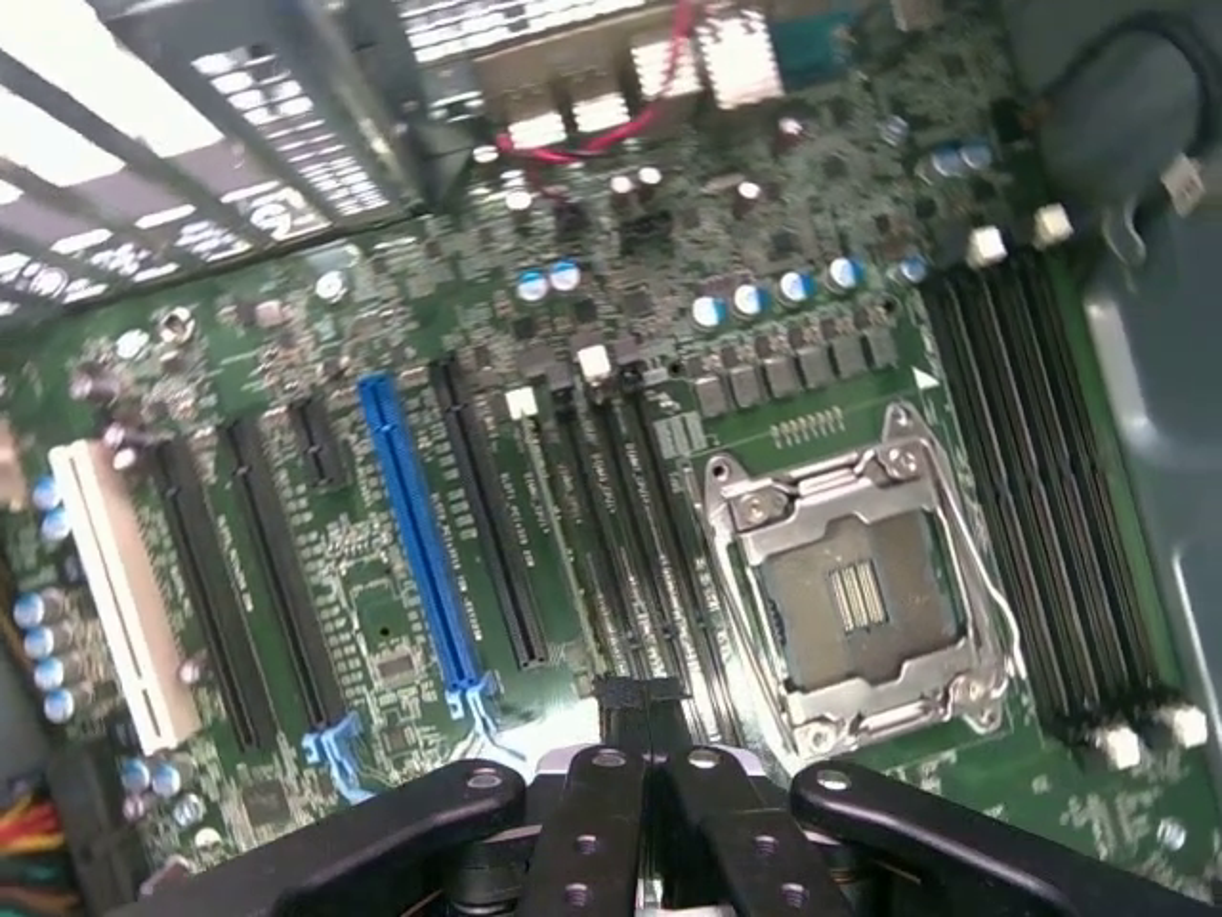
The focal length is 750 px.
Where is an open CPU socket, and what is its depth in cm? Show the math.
Location: (862, 591)
Edges: (819, 462), (896, 734)
Apparent size = √((896 − 819)² + (734 − 462)²) = 283 px
True size ≈ 8.3 cm
Distance from the camera = focal length × true size ÷ apparent size = 750 × 8.3 ÷ 283 = 22.0 cm
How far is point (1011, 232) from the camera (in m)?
0.206
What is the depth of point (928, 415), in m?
0.224
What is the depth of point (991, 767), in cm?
22.6
